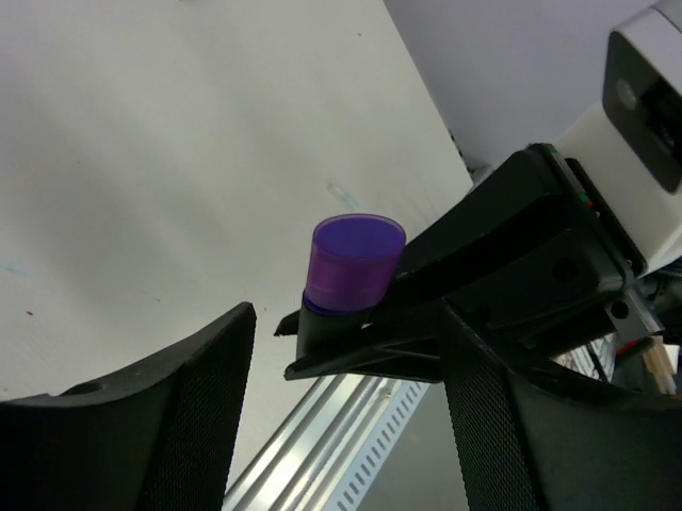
### 1.1 cm: is the tiny purple pen cap wider than that?
Yes.

### How far away does the tiny purple pen cap sit from the point where this was shot? Tell me briefly.
Somewhere near 11.1 cm.

